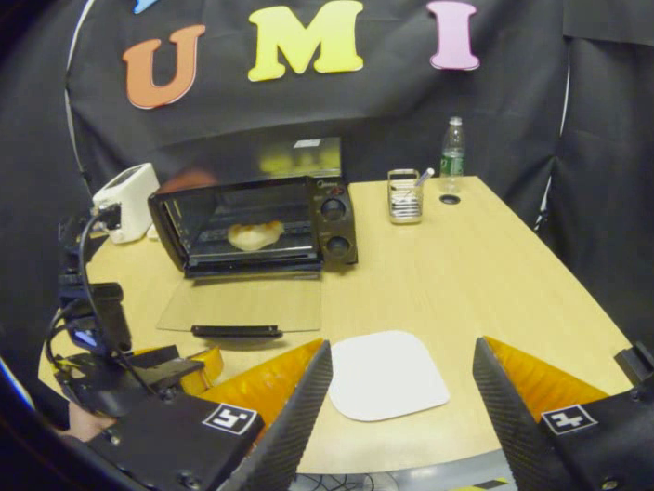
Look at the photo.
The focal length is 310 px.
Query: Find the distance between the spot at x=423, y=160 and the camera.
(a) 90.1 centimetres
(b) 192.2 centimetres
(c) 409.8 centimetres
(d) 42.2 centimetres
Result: (a) 90.1 centimetres
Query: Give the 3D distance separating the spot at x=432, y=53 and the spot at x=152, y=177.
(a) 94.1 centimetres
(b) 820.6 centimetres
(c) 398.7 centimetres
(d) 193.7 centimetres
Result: (a) 94.1 centimetres
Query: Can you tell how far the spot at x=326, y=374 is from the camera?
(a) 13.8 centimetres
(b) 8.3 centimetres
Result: (a) 13.8 centimetres
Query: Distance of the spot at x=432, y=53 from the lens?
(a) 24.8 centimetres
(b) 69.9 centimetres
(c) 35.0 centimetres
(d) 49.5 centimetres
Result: (b) 69.9 centimetres
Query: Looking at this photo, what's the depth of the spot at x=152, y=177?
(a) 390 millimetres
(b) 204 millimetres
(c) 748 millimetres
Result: (c) 748 millimetres
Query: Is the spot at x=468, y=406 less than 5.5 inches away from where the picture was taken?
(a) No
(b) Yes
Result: (a) No
